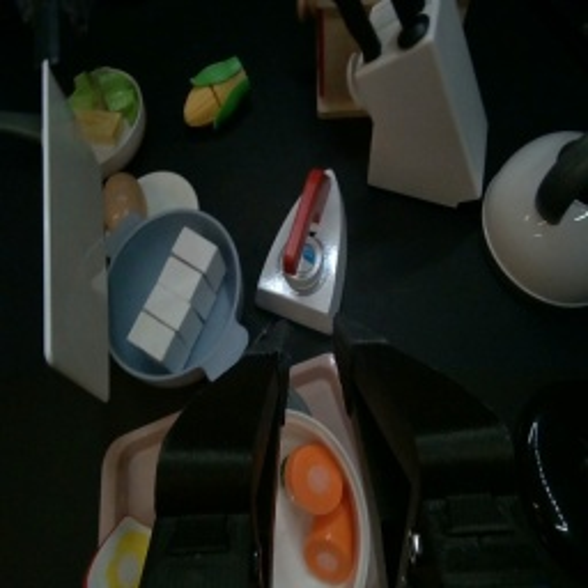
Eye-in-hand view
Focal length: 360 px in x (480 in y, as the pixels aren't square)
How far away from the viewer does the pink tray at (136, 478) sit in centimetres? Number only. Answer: 30.4
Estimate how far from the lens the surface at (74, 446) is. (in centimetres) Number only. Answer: 32.0
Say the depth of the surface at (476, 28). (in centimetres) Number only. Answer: 46.1
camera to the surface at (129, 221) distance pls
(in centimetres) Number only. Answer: 35.9
